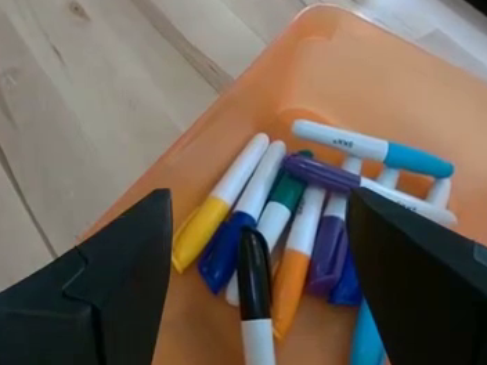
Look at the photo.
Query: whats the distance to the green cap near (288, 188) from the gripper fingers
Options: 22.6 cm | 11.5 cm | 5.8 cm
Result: 11.5 cm
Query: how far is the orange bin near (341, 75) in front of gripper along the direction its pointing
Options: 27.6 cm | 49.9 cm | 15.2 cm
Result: 15.2 cm
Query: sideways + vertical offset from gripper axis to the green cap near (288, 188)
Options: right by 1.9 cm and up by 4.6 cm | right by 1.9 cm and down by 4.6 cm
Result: right by 1.9 cm and down by 4.6 cm
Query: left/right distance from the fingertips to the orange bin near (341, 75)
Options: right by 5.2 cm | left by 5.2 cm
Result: right by 5.2 cm
